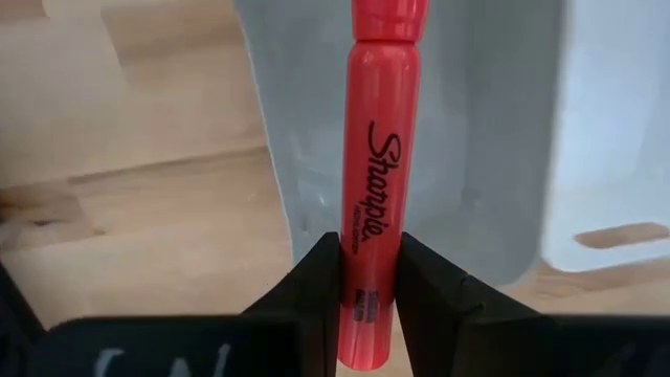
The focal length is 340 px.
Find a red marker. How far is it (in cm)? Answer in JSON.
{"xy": [384, 64], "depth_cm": 7.2}
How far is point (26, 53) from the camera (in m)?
0.188
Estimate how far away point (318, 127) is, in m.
0.219
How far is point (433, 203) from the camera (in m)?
0.243
